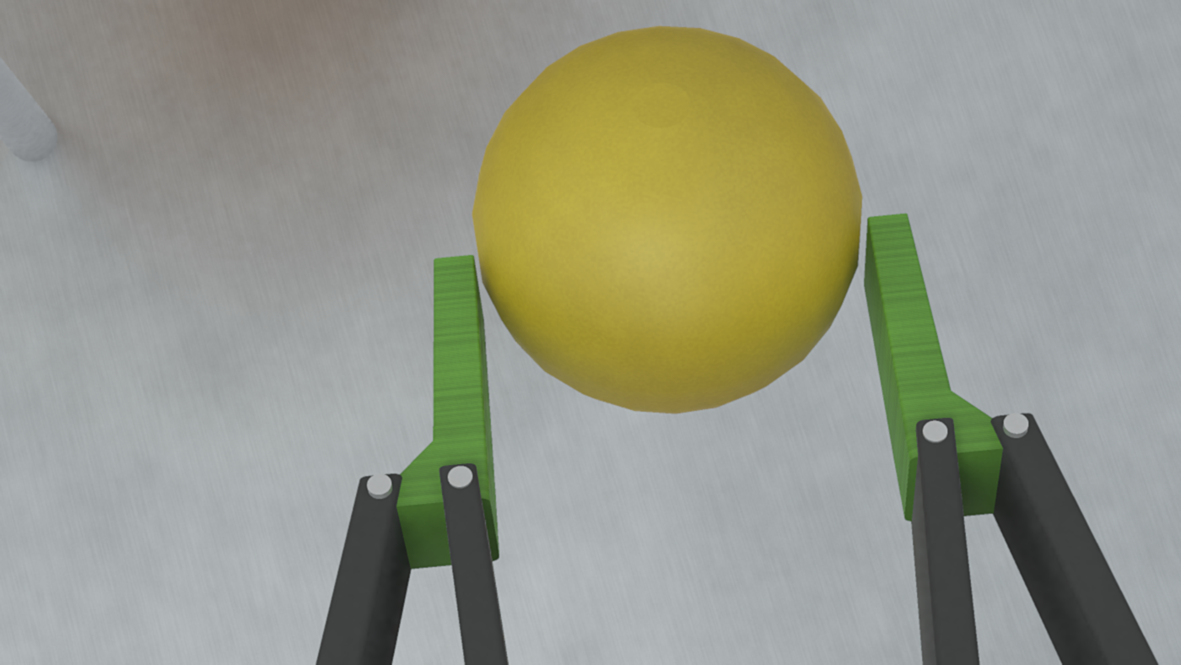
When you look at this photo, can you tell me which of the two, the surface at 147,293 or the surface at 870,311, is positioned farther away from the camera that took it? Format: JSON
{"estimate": "surface at 147,293"}
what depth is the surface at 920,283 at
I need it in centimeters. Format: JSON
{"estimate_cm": 49.6}
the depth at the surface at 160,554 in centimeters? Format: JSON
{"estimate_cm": 139.6}
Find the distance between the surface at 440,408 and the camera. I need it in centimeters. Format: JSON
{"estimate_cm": 48.6}
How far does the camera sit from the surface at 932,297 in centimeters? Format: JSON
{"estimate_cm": 141.5}
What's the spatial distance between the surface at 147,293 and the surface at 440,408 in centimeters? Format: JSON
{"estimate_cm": 96.7}
